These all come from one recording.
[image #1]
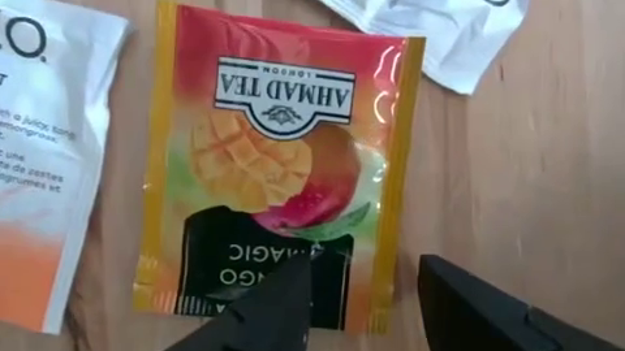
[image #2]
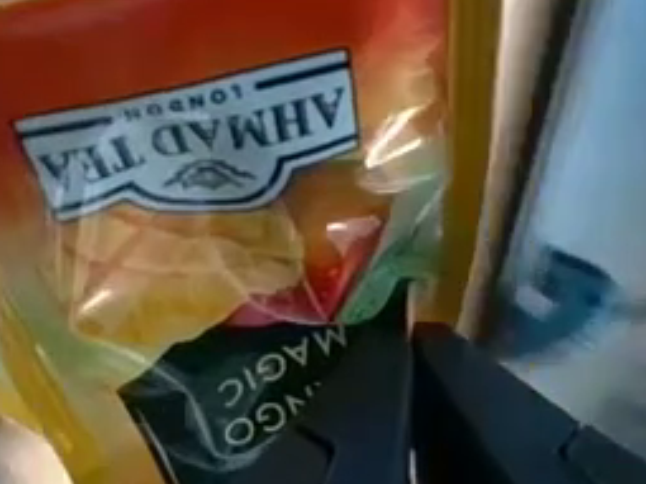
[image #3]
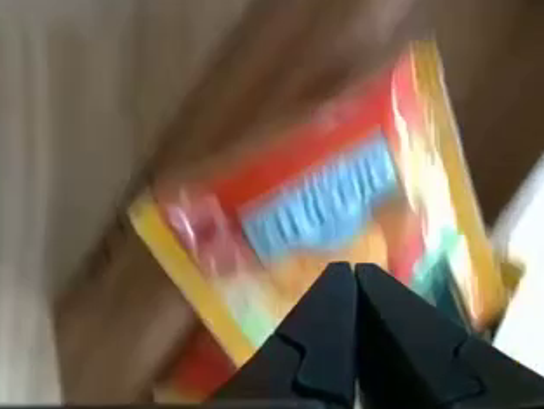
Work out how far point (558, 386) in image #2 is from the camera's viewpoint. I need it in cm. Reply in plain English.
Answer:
Maybe 298.8 cm.
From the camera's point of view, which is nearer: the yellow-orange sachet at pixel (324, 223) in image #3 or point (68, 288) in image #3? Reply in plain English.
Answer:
The nearer one is the yellow-orange sachet at pixel (324, 223) in image #3.
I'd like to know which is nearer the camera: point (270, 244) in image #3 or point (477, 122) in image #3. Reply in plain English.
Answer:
It looks like point (270, 244) in image #3 is nearer.
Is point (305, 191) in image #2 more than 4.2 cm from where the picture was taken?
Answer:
yes
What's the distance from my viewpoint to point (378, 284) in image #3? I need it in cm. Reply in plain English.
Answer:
Approximately 9.3 cm.
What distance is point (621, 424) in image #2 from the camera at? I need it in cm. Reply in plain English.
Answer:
Approximately 356.2 cm.
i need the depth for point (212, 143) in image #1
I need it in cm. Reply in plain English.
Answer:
That's 10.1 cm.
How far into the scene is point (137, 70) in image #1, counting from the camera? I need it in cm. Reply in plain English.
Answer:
It's roughly 10.1 cm from the lens.
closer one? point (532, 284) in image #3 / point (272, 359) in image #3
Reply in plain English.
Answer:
Point (272, 359) in image #3 sits closer.
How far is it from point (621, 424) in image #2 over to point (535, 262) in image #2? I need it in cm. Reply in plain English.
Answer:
Straight line: 345.3 cm.
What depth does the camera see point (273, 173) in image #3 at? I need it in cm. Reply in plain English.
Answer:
10.8 cm.
